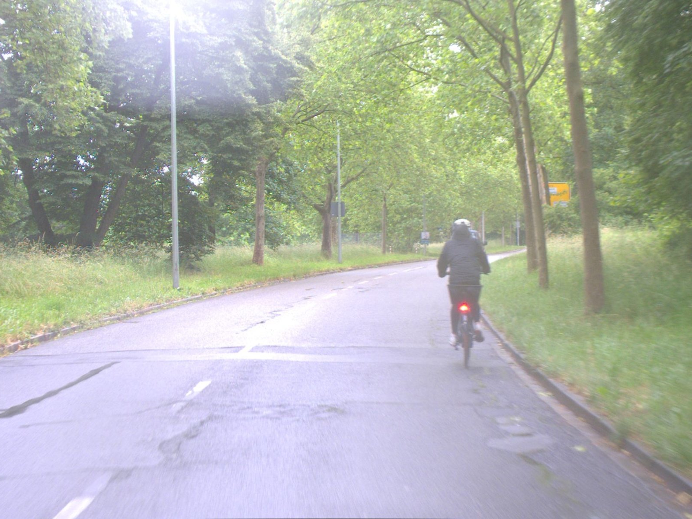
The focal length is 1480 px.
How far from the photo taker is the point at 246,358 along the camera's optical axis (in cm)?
1919

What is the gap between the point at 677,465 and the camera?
941 centimetres

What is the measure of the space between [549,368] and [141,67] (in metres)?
33.9

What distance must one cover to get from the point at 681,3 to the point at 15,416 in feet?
58.4

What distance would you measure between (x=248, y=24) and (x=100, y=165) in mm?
6892

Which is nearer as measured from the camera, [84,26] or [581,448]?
[581,448]

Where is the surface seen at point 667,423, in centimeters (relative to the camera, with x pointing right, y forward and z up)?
(237, 1094, -120)

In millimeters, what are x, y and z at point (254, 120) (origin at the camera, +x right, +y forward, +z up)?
(-3054, 49674, 4636)

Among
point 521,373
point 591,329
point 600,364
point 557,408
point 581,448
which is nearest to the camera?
point 581,448

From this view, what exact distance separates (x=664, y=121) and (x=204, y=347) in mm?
15774

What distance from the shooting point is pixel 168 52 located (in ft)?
158

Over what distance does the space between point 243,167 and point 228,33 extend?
14.8ft

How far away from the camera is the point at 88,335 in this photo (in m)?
25.4

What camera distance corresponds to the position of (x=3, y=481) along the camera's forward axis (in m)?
9.72

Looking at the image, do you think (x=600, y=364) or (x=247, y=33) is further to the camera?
(x=247, y=33)

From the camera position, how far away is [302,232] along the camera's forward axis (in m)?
77.8

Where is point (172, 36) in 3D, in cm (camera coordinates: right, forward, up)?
(-560, 4764, 714)

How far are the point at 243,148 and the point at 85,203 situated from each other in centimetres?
554

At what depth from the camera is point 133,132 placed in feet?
172

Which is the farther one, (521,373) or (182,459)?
(521,373)

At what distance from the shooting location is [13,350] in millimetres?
21093

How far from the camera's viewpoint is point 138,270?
4547 centimetres

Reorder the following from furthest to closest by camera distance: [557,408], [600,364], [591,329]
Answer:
[591,329]
[600,364]
[557,408]
